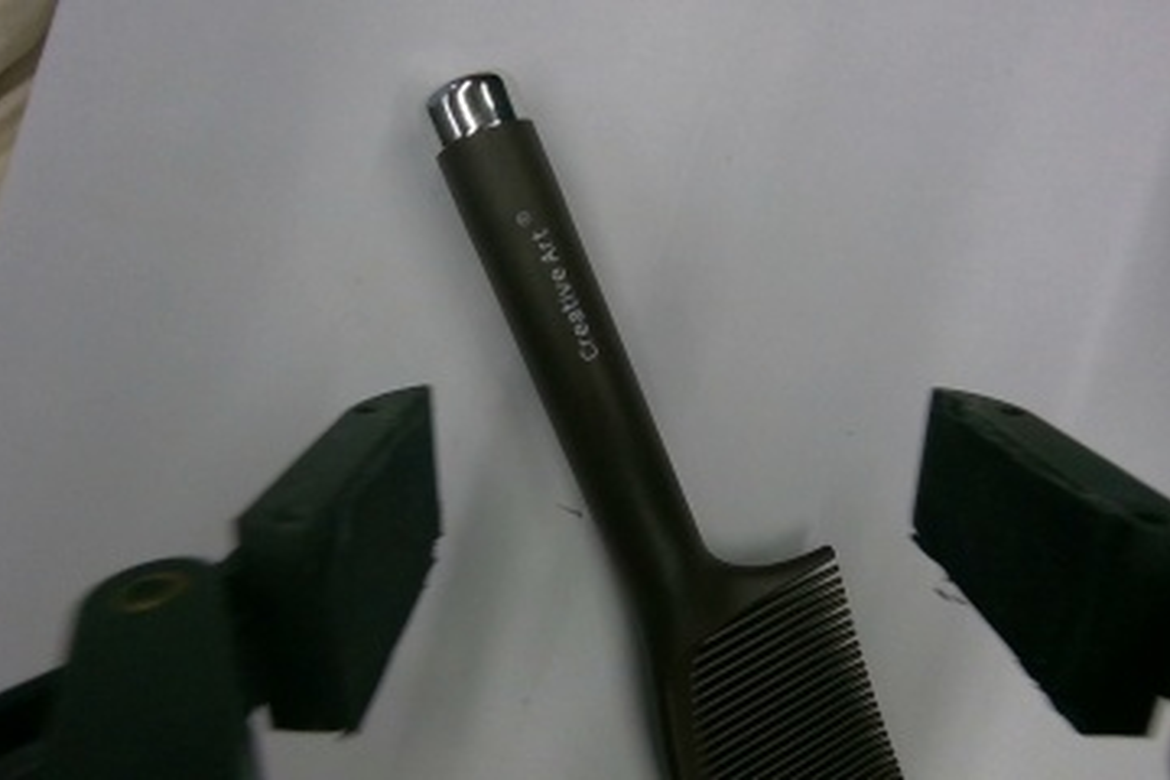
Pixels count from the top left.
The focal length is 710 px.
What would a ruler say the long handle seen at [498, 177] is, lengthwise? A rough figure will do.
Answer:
roughly 10 cm
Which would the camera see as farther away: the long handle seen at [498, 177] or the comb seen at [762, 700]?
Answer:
the comb
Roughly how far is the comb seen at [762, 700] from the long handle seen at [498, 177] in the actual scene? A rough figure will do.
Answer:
roughly 12 cm
